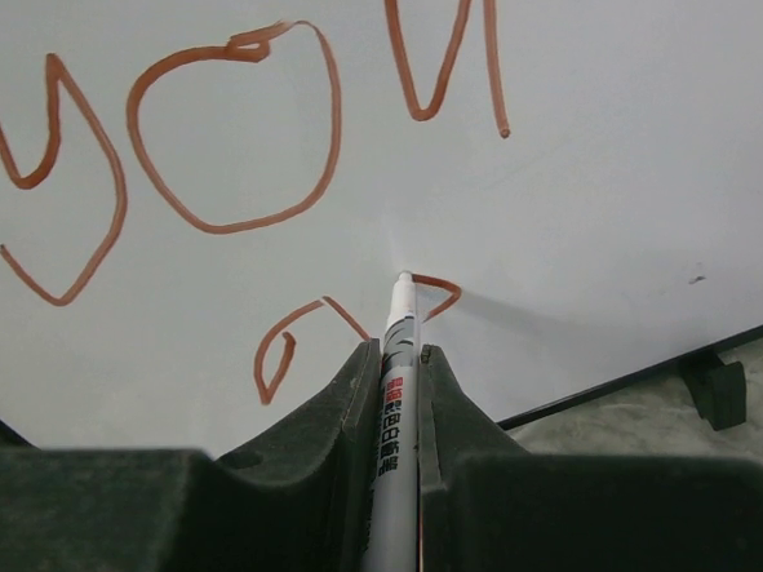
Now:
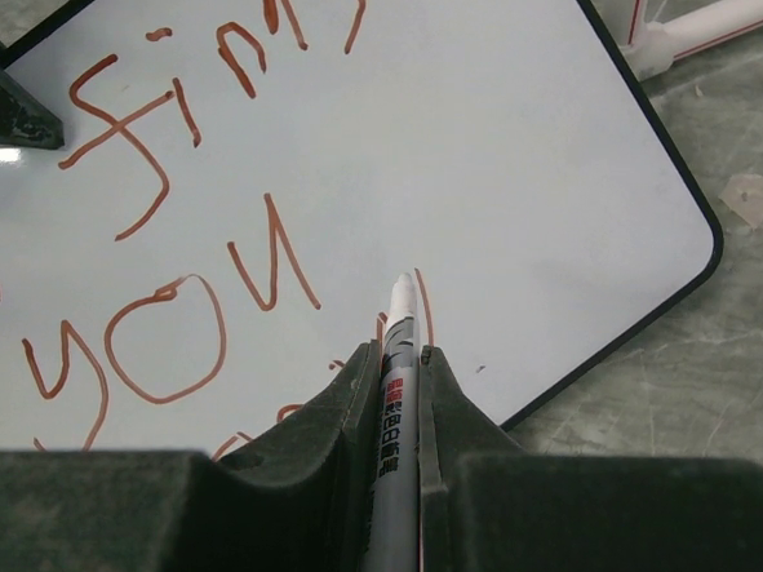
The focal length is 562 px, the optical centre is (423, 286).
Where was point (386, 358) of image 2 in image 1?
on the gripper
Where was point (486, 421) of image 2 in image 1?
on the gripper
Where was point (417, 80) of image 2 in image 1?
out of view
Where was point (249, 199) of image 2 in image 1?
out of view
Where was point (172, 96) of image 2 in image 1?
out of view
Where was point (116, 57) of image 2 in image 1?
out of view
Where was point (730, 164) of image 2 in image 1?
out of view
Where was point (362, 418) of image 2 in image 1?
on the gripper
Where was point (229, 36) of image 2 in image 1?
out of view
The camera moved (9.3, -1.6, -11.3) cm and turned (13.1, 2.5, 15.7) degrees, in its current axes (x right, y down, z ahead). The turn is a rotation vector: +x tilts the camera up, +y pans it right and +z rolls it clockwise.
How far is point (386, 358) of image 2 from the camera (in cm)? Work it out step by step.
Match in image 1: it moves with the camera, so can't triangulate
Depth by eye ≈ 14.0 cm
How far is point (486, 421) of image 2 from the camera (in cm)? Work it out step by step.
Match in image 1: it moves with the camera, so can't triangulate
Depth by eye ≈ 9.2 cm
